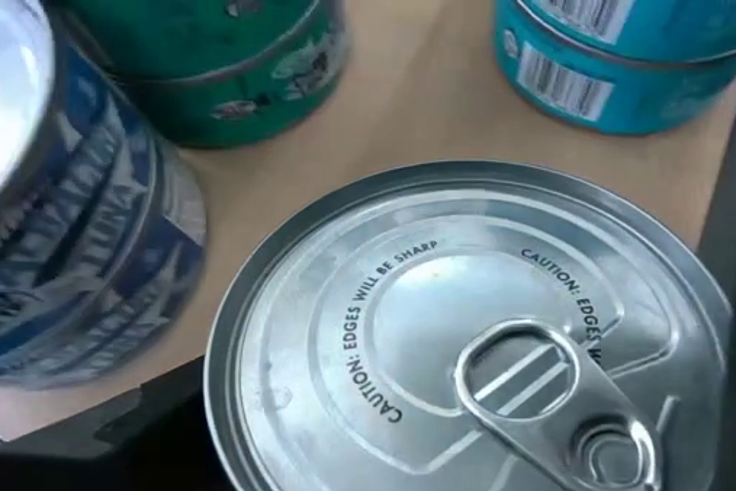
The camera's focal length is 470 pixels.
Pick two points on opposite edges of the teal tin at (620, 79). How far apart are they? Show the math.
True span ≈ 7.0 cm
Opposite edges: (496, 51), (712, 100)
Span in the image = √((712 - 496)² + (100 - 51)²) = 221 px
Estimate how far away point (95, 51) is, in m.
0.12
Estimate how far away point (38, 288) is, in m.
0.10
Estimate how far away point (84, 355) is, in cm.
12.3
